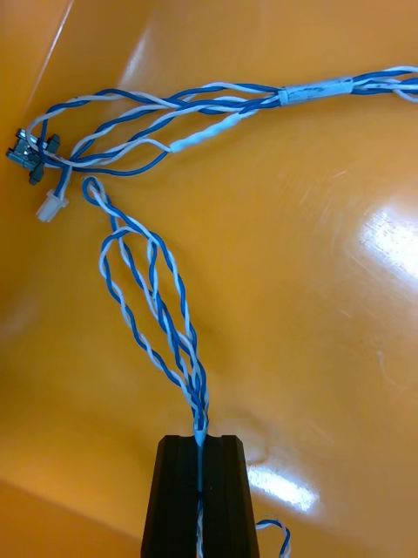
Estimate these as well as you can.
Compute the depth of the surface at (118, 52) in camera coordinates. Approx. 9.3 cm
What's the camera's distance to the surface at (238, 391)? Approx. 12.4 cm
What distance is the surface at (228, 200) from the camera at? Approx. 10.4 cm
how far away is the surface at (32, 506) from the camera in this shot Approx. 13.6 cm
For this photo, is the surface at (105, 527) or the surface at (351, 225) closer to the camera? The surface at (351, 225)
